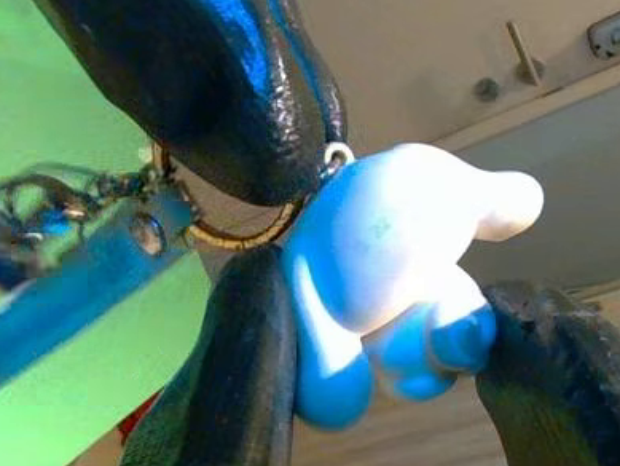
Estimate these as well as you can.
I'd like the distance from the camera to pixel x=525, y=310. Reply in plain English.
In camera coordinates, pixel x=525, y=310 has a depth of 8.6 cm.
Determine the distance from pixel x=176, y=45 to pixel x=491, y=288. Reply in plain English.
Going straight from pixel x=176, y=45 to pixel x=491, y=288 covers 5.5 cm.
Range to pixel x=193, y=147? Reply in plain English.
The depth at pixel x=193, y=147 is 9.7 cm.
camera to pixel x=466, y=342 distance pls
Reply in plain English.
Measured from the camera, pixel x=466, y=342 is 8.9 cm away.
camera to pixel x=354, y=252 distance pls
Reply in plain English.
The z-distance from the camera to pixel x=354, y=252 is 9.0 cm.
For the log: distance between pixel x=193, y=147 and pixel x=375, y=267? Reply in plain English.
The distance separating pixel x=193, y=147 and pixel x=375, y=267 is roughly 3.2 cm.
